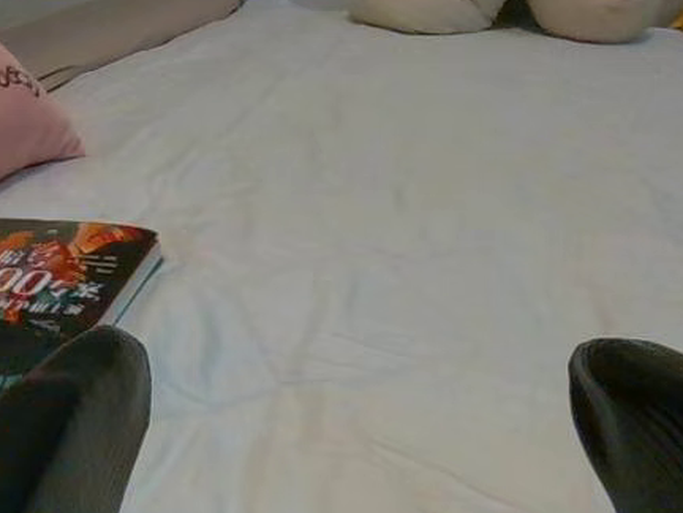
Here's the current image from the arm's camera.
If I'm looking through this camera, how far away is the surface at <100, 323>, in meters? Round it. 0.35 m
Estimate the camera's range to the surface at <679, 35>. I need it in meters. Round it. 1.09 m
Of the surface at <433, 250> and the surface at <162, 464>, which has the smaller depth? the surface at <162, 464>
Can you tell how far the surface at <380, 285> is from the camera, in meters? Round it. 0.41 m
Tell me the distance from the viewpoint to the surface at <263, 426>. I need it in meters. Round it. 0.30 m
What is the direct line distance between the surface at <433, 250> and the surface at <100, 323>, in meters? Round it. 0.23 m
